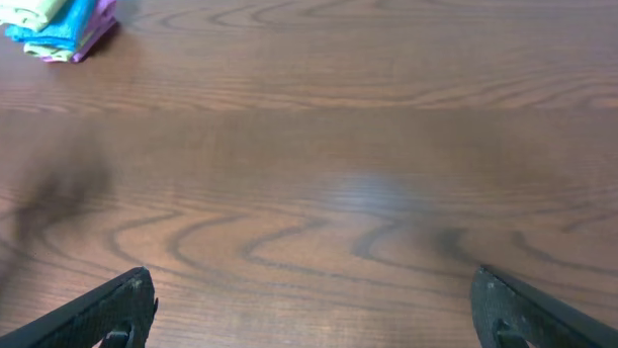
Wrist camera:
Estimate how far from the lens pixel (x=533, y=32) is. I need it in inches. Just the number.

20.2

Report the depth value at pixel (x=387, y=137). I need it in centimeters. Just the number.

45.3

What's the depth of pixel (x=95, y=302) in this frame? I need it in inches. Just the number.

2.8

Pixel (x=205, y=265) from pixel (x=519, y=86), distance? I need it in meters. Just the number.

0.490

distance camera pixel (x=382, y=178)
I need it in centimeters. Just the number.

42.2

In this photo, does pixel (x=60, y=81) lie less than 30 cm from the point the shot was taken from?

Nope.

